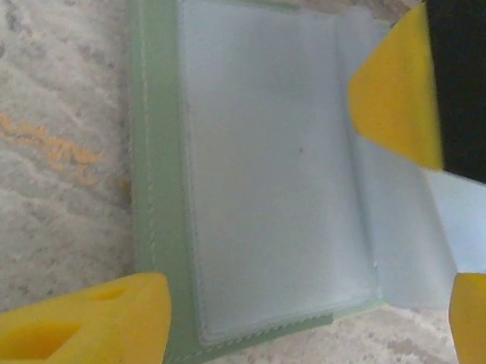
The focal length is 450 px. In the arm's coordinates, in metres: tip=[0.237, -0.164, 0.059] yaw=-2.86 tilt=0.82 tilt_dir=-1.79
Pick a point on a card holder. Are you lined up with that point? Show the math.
Card holder: pixel (161, 198)
Going straight down, the gripper lands at: (245, 282)
Gap right in the image ≈ -0.026 m
Gap up in the image ≈ 0.023 m
Image right, in the arm's axes = (cos(yaw), sin(yaw)) = (cos(-2.86), sin(-2.86)) = (-0.961, -0.278)
Image up, in the arm's axes = (-sin(yaw), cos(yaw)) = (0.278, -0.961)
Move = gap right × image right + gap up × image up = -0.026 × (-0.961, -0.278) + 0.023 × (0.278, -0.961) = (0.031, -0.015) m
Target = tip + move = (0.237, -0.164) + (0.031, -0.015) = (0.268, -0.179) m
Distance to move = √(0.031² + (-0.015)²) = 0.034 m
Lined up (within 0.02 m)? 0.034 ≥ 0.02, so no
